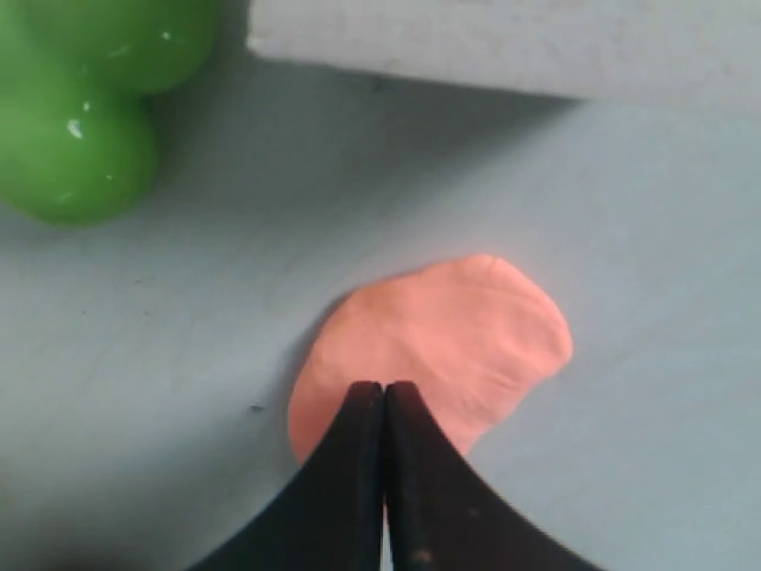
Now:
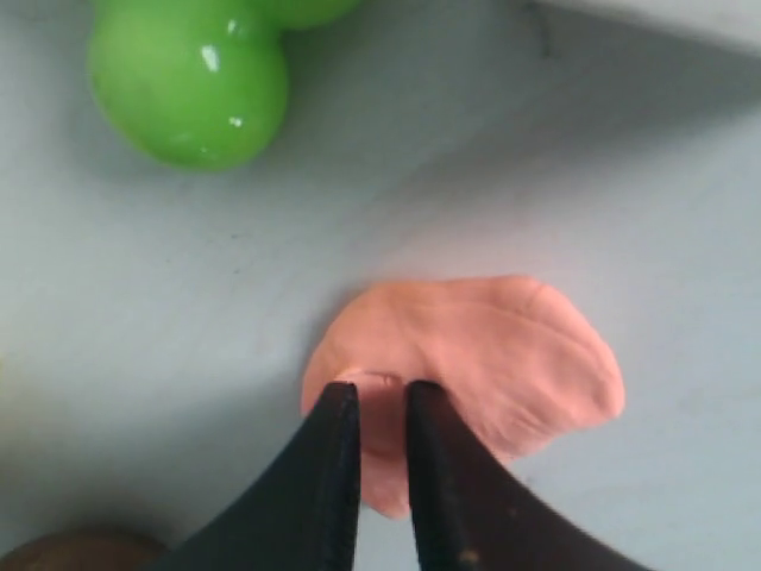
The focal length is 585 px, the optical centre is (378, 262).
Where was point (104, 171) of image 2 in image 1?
[14, 240]
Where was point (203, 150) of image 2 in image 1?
[85, 206]
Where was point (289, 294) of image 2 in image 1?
[198, 321]
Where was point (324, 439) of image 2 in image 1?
on the gripper
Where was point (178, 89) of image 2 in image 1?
[52, 159]
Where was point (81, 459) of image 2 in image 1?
[39, 508]
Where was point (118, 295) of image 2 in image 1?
[45, 348]
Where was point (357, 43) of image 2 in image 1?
[210, 98]
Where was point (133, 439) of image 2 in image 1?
[84, 480]
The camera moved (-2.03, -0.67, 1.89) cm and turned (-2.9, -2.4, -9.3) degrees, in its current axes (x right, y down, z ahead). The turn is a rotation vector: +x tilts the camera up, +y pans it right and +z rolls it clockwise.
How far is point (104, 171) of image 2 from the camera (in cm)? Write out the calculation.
In image 1: (14, 240)
Lens distortion: small
With the camera's turn undone = (14, 240) rotated by (2.9, 2.4, 9.3) degrees = (56, 156)
Parallax in x = 56 - 104 = -48 px
Pixels from centre = 56 - 378 = -322 px
Depth = (focal length * move right - pixels from centre * move ahead) / parallax = (585 * (-2.03) - (-322) * 1.89) / (-48) = (-1187.55 - (-608.58)) / (-48) = -578.97 / (-48) = 12.1 cm
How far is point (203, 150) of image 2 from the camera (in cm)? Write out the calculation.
In image 1: (85, 206)
Lens distortion: small
With the camera's turn undone = (85, 206) rotated by (2.9, 2.4, 9.3) degrees = (128, 133)
Parallax in x = 128 - 203 = -75 px
Pixels from centre = 128 - 378 = -250 px
Depth = (focal length * move right - pixels from centre * move ahead) / parallax = (585 * (-2.03) - (-250) * 1.89) / (-75) = (-1187.55 - (-472.5)) / (-75) = -715.05 / (-75) = 9.5 cm
